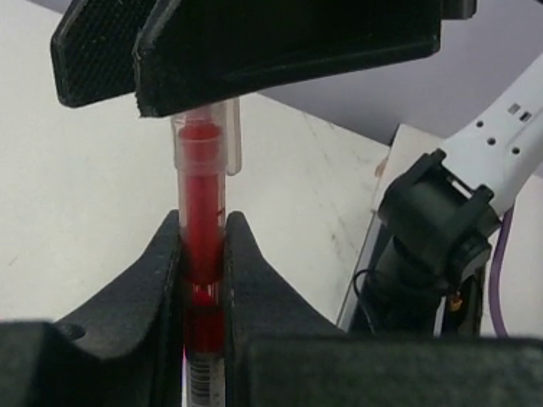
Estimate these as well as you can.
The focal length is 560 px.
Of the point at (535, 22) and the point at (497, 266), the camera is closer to the point at (497, 266).
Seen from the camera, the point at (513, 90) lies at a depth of 43.7 cm.
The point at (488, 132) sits 43.8 cm from the camera.
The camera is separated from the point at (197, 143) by 10.7 cm.
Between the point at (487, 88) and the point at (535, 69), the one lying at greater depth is the point at (487, 88).
